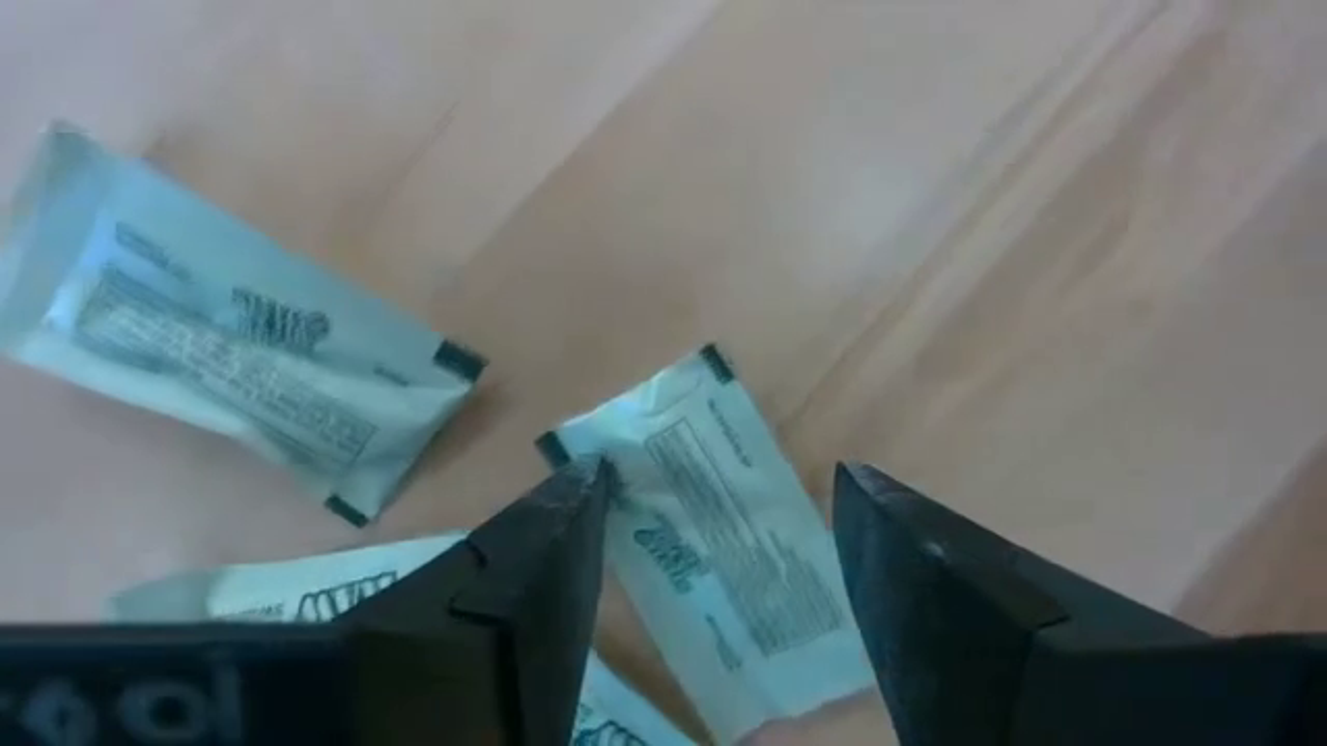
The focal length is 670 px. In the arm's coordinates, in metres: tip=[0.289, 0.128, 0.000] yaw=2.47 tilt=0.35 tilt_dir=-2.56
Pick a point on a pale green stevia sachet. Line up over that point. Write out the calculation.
Pale green stevia sachet: pixel (716, 539)
Where the gripper would land: (729, 495)
Offset right in the image ~ -0.002 m
Offset up in the image ~ -0.008 m
Image right, in the arm's axes = (cos(yaw), sin(yaw)) = (cos(2.47), sin(2.47)) = (-0.783, 0.622)
Image up, in the arm's axes = (-sin(yaw), cos(yaw)) = (-0.622, -0.783)
Move = offset right * image right + offset up * image up = -0.002 * (-0.783, 0.622) + (-0.008) * (-0.622, -0.783) = (0.007, 0.005) m
New position = tip + move = (0.289, 0.128) + (0.007, 0.005) = (0.296, 0.133) m
Distance to move = sqrt(0.007**2 + 0.005**2) = 0.009 m
Already lined up (within 0.02 m)? 0.009 < 0.02, so yes
